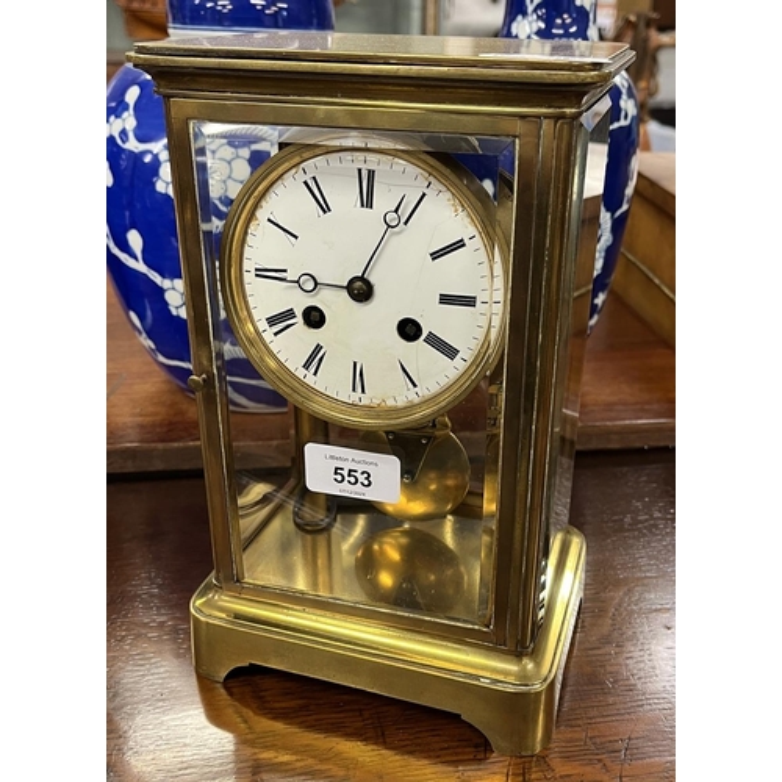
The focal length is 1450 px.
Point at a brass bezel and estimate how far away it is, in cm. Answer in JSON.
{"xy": [269, 357], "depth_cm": 55.2}
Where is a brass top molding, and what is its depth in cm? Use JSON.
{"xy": [391, 58], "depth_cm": 48.1}
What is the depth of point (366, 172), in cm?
51.2
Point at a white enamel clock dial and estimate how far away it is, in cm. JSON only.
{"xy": [362, 283], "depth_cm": 52.6}
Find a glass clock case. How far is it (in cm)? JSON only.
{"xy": [394, 352], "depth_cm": 53.6}
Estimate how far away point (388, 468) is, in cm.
56.4
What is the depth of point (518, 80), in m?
0.472
